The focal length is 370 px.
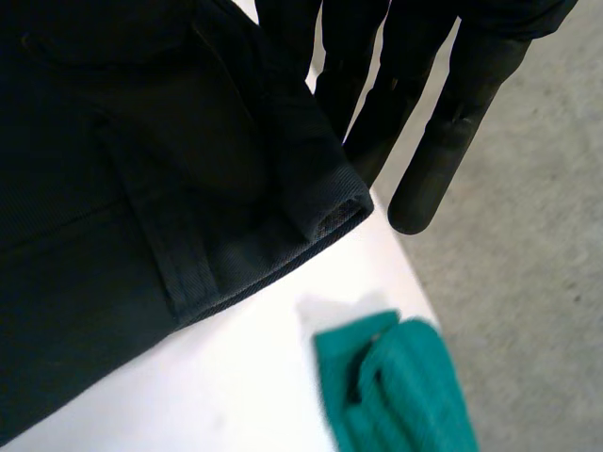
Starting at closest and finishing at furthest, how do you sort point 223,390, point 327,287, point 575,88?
point 223,390 → point 327,287 → point 575,88

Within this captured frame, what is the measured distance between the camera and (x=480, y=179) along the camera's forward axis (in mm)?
576

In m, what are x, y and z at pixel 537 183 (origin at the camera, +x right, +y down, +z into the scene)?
(0.355, -0.059, 0.547)

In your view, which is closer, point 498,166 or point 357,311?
point 357,311

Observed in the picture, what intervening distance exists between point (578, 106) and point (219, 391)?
0.583 meters

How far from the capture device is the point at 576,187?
1.734 ft

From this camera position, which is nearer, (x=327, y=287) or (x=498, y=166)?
(x=327, y=287)

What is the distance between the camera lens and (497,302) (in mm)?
609

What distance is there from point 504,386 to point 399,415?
486 millimetres

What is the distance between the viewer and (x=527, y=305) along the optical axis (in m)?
0.591

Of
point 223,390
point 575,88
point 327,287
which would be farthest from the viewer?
point 575,88

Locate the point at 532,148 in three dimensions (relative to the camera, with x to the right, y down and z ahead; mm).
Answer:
(344, -110, 539)

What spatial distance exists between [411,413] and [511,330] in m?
0.438

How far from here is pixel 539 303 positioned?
0.583 meters

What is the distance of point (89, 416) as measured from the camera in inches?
5.86

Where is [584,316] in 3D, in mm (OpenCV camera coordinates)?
(438, 144, 562)

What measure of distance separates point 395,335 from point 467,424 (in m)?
0.112

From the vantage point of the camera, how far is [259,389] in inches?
9.10

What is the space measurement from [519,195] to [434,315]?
24.5cm

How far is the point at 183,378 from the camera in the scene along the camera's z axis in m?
0.191

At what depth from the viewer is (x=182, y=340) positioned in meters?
0.200

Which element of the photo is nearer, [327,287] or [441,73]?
[327,287]

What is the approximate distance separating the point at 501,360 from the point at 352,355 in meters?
0.460
